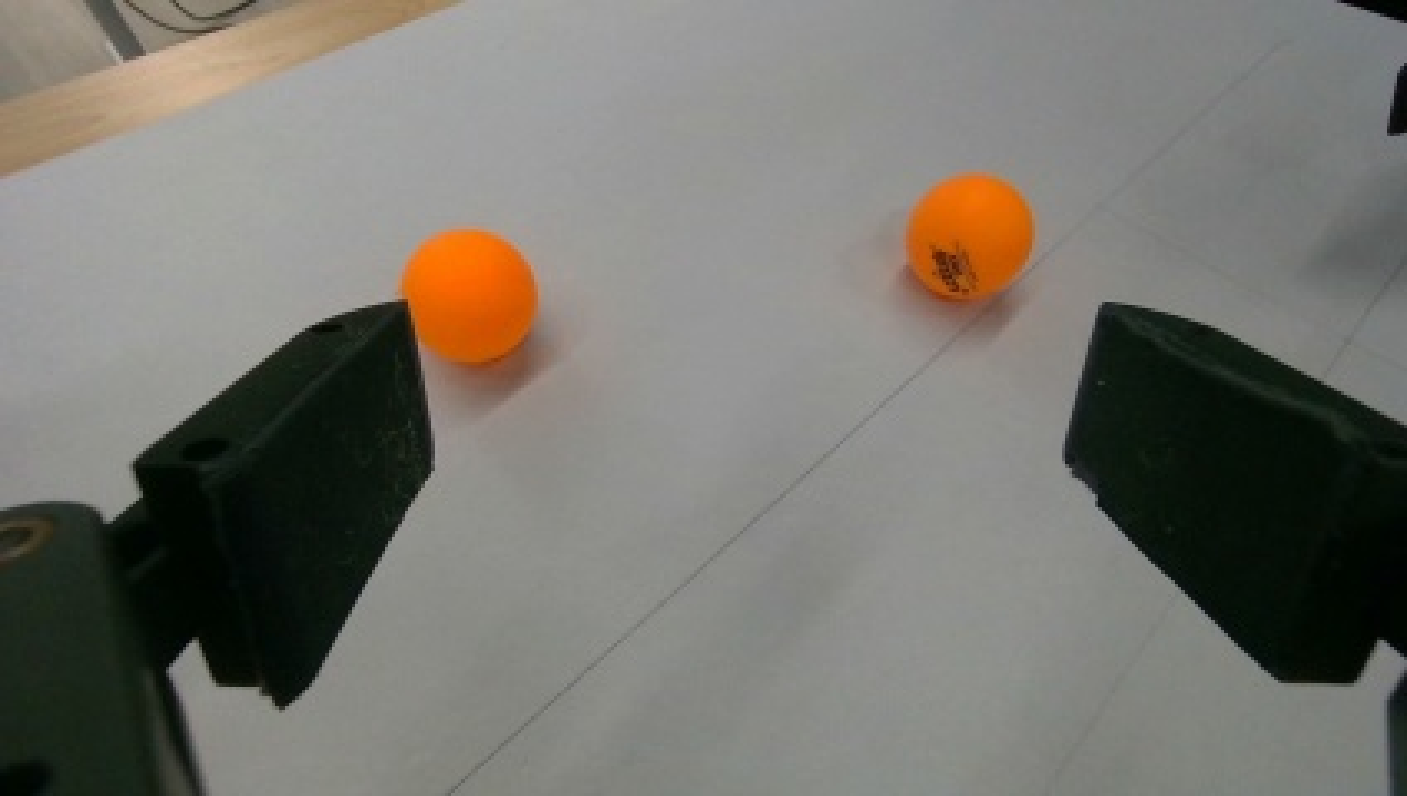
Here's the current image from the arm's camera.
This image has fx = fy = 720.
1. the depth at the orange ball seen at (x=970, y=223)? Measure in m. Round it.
0.22 m.
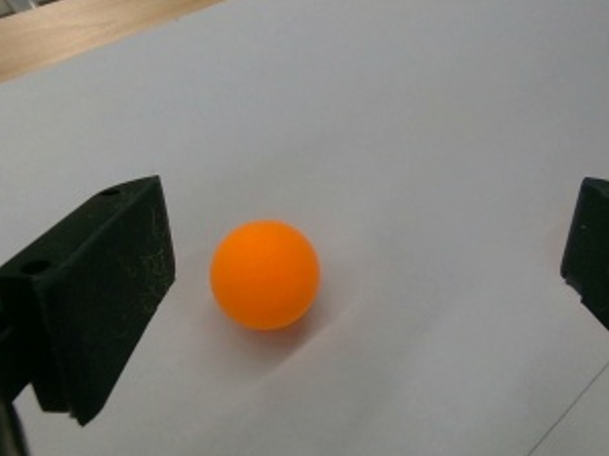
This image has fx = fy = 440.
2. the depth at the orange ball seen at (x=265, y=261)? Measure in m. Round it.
0.15 m.
